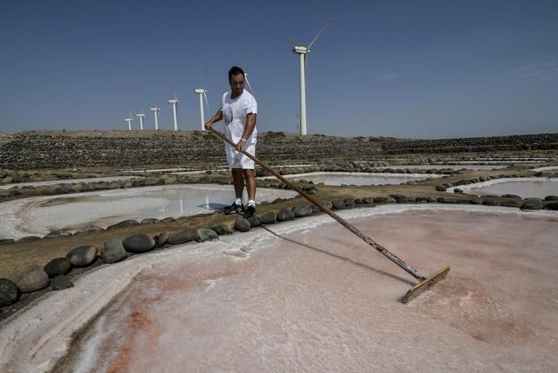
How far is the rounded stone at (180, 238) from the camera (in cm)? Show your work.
Opposite edges: (167, 240), (193, 235)
Actual span ~ 25.5 cm
Span in the image = sqrt((193 - 167)**2 + (240 - 235)**2) = 26 px
Focal length ~ 320 px
Depth = focal length * actual span / span in the image = 320 * 25.5 / 26 = 313.8 cm
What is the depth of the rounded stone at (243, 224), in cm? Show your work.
Opposite edges: (233, 225), (250, 225)
Actual span ~ 18.6 cm
Span in the image = 250 - 233 = 17 px
Depth = focal length * actual span / span in the image = 320 * 18.6 / 17 = 350.1 cm
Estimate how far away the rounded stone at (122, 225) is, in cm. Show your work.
Opposite edges: (105, 229), (138, 222)
Actual span ~ 40.0 cm
Span in the image = sqrt((138 - 105)**2 + (229 - 222)**2) = 34 px
Depth = focal length * actual span / span in the image = 320 * 40.0 / 34 = 376.5 cm
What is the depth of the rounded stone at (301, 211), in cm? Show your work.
Opposite edges: (292, 212), (312, 210)
Actual span ~ 25.9 cm
Span in the image = sqrt((312 - 292)**2 + (212 - 210)**2) = 20 px
Depth = focal length * actual span / span in the image = 320 * 25.9 / 20 = 414.4 cm
